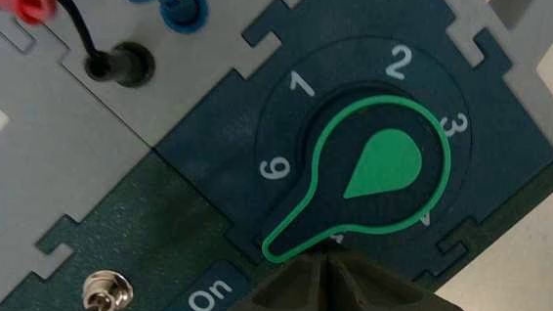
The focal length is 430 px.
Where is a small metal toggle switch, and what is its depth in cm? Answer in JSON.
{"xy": [101, 302], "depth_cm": 14.6}
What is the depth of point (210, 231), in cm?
14.9
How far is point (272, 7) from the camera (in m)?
0.130
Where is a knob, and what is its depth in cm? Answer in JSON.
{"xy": [381, 167], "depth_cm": 12.6}
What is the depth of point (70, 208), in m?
0.143
